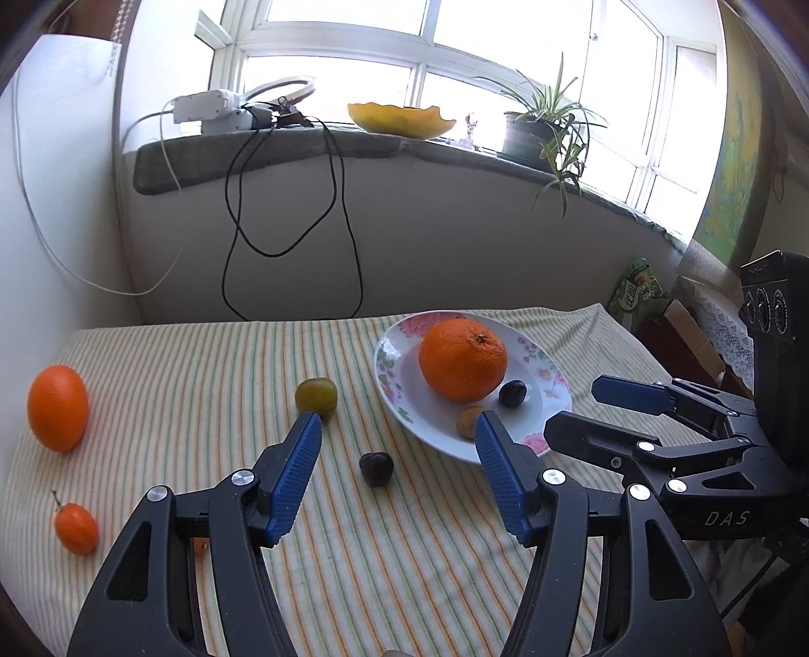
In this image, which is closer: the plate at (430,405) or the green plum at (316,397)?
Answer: the green plum
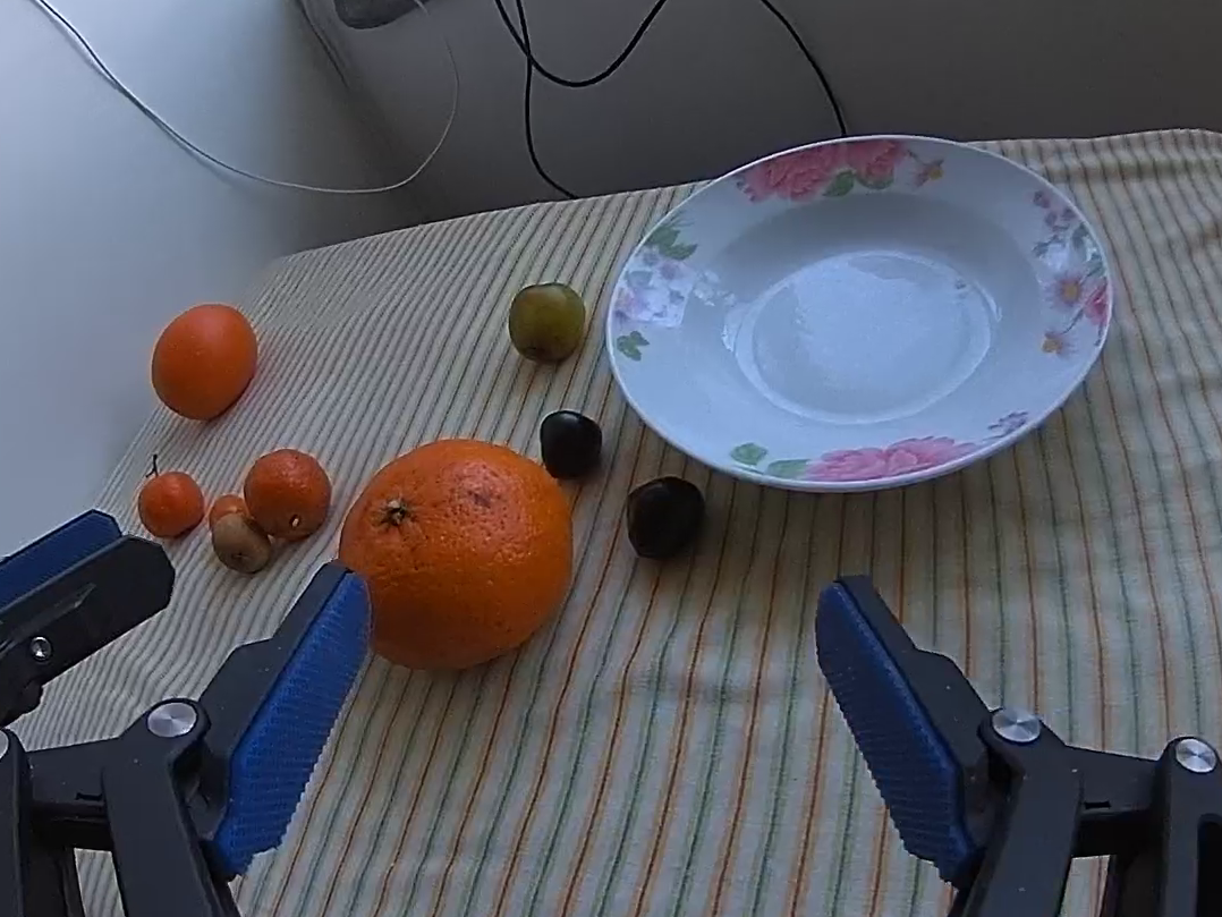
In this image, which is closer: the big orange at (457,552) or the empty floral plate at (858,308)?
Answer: the big orange
